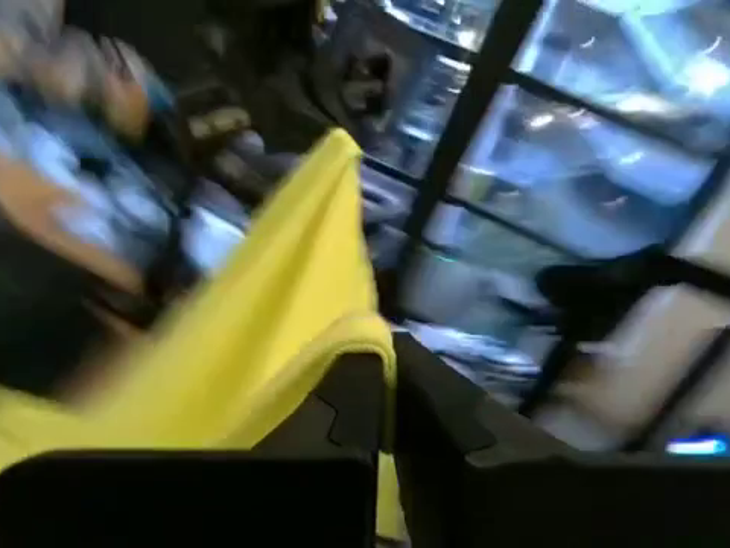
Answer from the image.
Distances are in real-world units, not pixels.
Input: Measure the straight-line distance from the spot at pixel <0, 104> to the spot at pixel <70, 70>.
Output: Around 1.1 ft
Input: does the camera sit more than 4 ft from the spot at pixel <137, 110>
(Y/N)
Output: Y
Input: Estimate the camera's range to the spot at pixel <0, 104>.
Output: Around 6.3 ft
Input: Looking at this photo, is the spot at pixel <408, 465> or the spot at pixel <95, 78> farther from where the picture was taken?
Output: The spot at pixel <95, 78>
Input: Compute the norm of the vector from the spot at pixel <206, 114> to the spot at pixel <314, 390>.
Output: Around 1.0 ft
